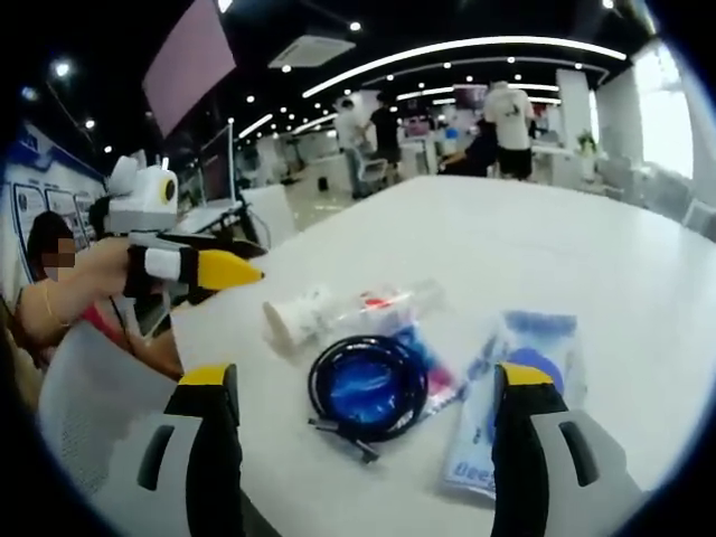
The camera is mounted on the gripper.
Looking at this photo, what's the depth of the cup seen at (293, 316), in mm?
Approximately 264 millimeters.

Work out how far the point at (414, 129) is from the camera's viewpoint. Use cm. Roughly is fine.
Approximately 302 centimeters.

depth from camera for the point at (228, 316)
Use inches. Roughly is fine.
Approximately 15 inches.

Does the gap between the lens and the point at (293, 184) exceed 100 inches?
Yes.

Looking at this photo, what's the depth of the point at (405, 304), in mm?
Approximately 262 millimeters.

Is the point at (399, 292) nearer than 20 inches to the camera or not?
Yes.

